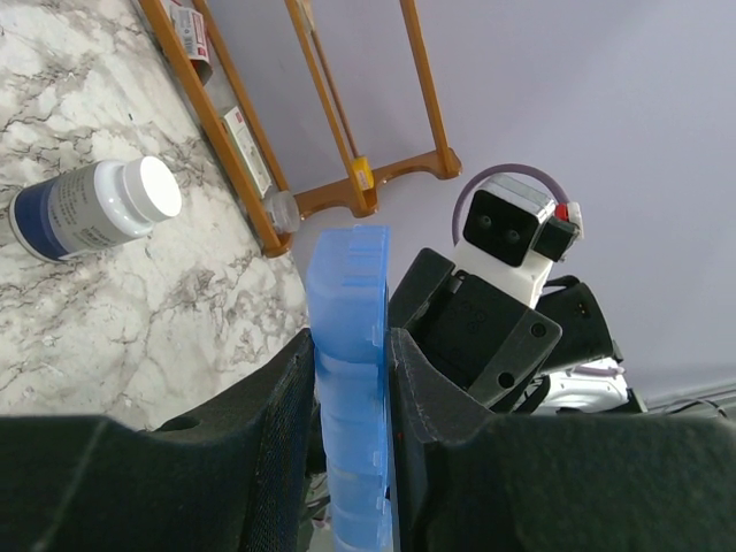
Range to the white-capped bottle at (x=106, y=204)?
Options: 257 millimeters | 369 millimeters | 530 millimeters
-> 257 millimeters
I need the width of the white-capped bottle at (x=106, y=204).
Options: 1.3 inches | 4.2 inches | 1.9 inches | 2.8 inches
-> 1.9 inches
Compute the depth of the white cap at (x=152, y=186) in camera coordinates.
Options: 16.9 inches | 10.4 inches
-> 10.4 inches
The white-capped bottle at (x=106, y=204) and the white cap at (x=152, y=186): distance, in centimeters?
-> 2.7 centimeters.
